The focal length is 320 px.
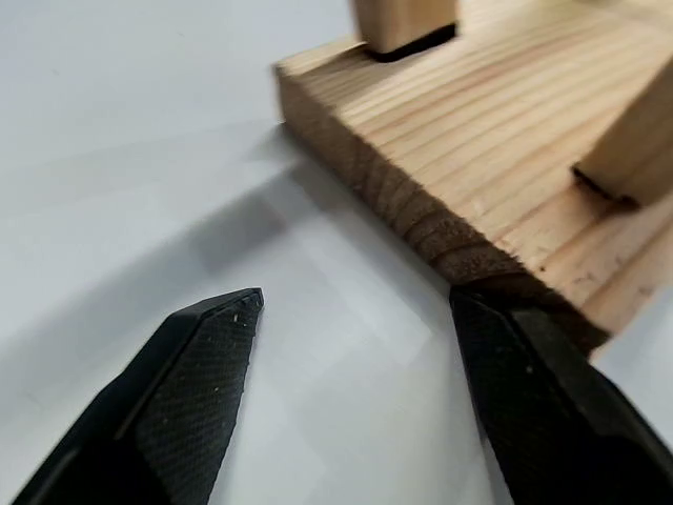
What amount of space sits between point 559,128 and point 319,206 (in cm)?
8.9

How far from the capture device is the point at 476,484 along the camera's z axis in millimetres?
78

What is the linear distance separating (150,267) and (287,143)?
80mm

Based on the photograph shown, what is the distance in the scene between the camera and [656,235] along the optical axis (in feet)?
0.28

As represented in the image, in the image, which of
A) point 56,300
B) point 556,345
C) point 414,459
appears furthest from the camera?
point 56,300

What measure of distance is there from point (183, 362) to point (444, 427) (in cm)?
6.6

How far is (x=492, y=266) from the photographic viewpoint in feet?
0.29

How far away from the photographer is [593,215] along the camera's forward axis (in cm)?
8.9

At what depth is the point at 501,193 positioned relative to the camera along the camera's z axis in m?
0.10

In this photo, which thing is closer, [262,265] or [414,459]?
[414,459]

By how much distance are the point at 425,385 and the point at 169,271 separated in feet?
0.30

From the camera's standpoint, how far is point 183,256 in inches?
4.43

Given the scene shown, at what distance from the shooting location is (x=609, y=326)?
0.240 ft

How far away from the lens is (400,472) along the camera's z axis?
0.262 ft

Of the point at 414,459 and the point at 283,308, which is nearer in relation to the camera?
the point at 414,459

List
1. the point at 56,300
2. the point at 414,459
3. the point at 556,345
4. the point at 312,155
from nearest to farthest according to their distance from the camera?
the point at 556,345, the point at 414,459, the point at 56,300, the point at 312,155

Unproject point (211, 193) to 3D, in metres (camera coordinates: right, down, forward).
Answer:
(-0.055, -0.033, 0.129)

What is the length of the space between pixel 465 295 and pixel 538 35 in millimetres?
140

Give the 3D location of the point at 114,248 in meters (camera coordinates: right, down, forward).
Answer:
(-0.082, -0.009, 0.113)

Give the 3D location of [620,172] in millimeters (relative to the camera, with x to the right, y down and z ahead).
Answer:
(76, -29, 89)

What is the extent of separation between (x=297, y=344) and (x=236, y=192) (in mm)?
70

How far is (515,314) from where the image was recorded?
6.8 cm

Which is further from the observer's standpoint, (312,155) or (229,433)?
(312,155)
